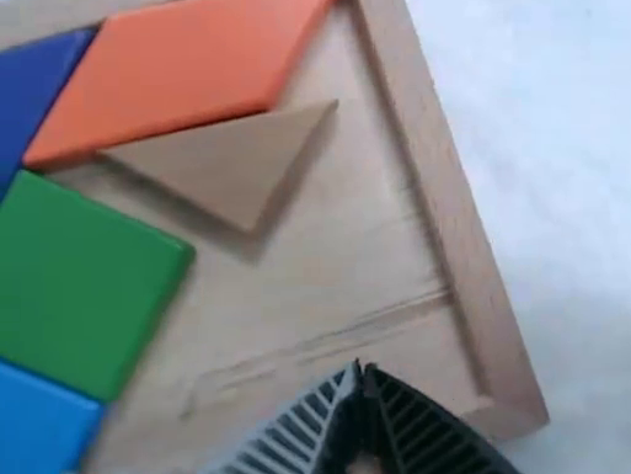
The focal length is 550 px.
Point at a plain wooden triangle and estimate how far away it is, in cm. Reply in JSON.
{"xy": [225, 168], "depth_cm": 12.5}
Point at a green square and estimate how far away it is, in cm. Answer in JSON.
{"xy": [91, 276], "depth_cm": 12.2}
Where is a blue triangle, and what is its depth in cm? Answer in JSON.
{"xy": [37, 69], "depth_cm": 12.2}
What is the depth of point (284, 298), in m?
0.128
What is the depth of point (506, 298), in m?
0.131
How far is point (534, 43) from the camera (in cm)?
13.6
